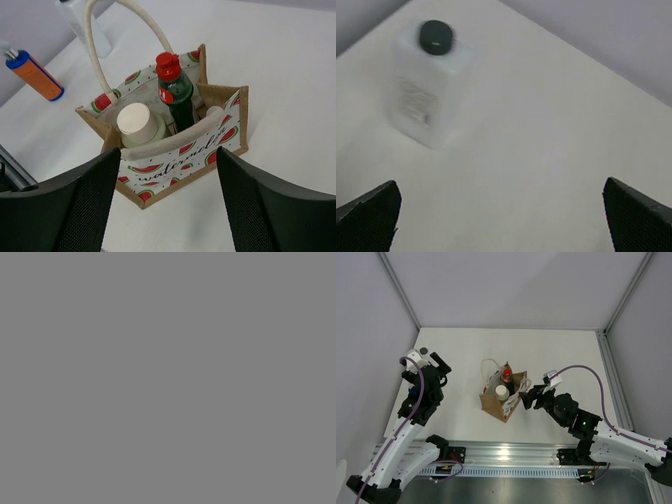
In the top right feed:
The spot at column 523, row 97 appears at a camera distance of 54.5 centimetres.
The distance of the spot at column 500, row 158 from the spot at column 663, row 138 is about 30.6 centimetres.
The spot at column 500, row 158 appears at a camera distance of 47.5 centimetres.
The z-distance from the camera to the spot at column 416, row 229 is 39.4 centimetres.
